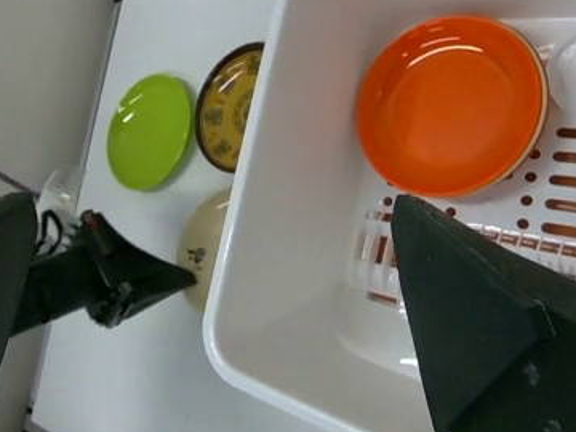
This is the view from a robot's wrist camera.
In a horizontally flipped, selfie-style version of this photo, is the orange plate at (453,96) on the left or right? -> left
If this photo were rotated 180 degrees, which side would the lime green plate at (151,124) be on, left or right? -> right
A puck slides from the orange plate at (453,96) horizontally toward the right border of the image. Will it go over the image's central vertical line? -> no
